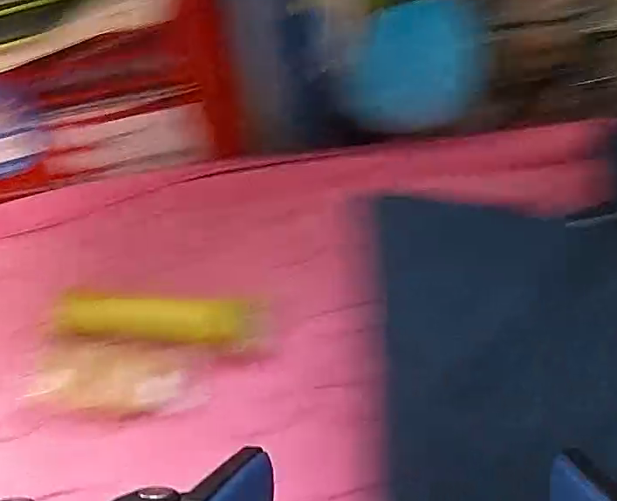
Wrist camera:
Work out how far point (517,140) is from the camera's viewpoint. Report lengths in centimetres.
38.5

Depth ordering question: point (583,138) in front of point (195,359) relative to the camera?
no

How much farther into the scene does point (165,231) lie than point (148,463)? Report lengths in centimetres.
11.0

depth of point (519,250)
Report lengths in centimetres.
28.9

